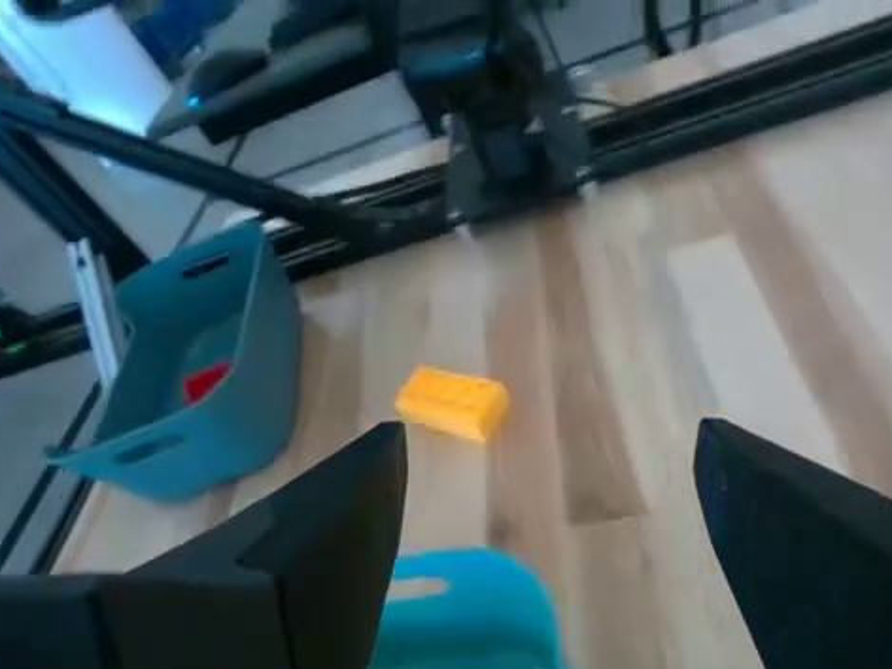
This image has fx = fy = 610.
Which way does the teal bin @ x=206, y=305 travel if it's shoved inward, toward the photo's middle, right or left?
Right.
Which way should the teal bin @ x=206, y=305 slide to get closer to the centre of the photo, right or left?
Right.
